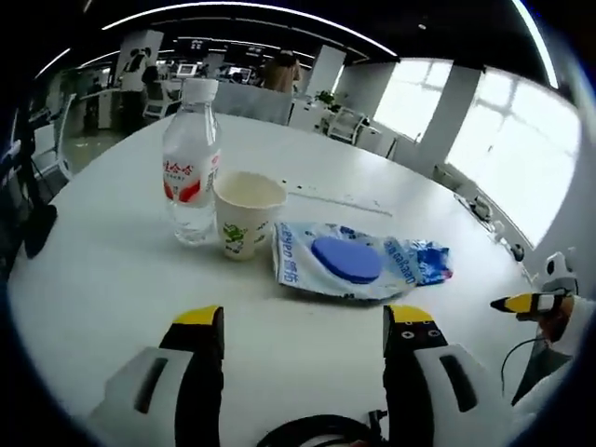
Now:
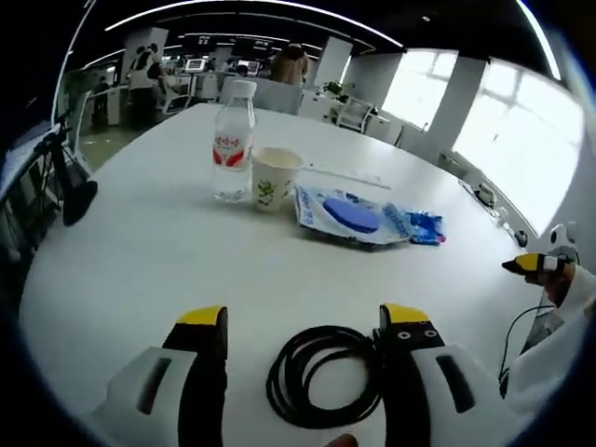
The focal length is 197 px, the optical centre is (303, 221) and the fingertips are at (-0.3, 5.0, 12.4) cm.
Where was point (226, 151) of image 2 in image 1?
[177, 181]
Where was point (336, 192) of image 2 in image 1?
[328, 226]
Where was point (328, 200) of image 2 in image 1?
[318, 240]
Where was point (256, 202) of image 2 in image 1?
[223, 247]
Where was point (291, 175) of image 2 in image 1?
[268, 215]
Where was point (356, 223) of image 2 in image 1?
[353, 274]
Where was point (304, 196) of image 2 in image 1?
[286, 237]
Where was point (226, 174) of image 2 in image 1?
[185, 210]
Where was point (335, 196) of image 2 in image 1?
[327, 232]
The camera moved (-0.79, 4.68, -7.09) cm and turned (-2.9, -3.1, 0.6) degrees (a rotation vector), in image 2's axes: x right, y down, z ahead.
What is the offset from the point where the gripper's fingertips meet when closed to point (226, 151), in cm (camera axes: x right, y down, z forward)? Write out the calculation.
Same point in image 1: (177, 181)
Lens distortion: too large to triangulate
Depth by eye ≈ 22.4 cm
Right of the camera ≈ -9.7 cm
Down from the camera ≈ -8.8 cm
From the fingertips = (right, down, depth) − fingertips = (-9.7, -8.8, 22.4) − (-0.3, 5.0, 12.4) = (-9.4, -13.8, 10.0) cm
Would closing now pinch that exact spot? no
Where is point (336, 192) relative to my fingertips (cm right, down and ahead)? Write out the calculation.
Same point in image 1: (328, 226)
Lens distortion: small
Without the rotation = (328, 226) rotated by (2.9, 3.1, -0.6) degrees = (339, 216)
Disparity in y = 216 − 192 = 24 px
Pixels from centre = 216 − 221 = -5 px
Depth = (focal length × move down − pixels from centre × move ahead) ÷ disparity = (197 × 4.68 − (-5) × (-7.09)) ÷ 24 = (921.96 − 35.45) ÷ 24 = 886.51 ÷ 24 = 36.9 cm
Right of the camera = (x − centre x) × depth ÷ focal length = (336 − 303) × 36.9 ÷ 197 = 6.2 cm
Down from the camera = (y − centre y) × depth ÷ focal length = (192 − 221) × 36.9 ÷ 197 = -5.4 cm
From the fingertips = (right, down, depth) − fingertips = (6.2, -5.4, 36.9) − (-0.3, 5.0, 12.4) = (6.5, -10.4, 24.5) cm
Would closing now pinch that exact spot? no
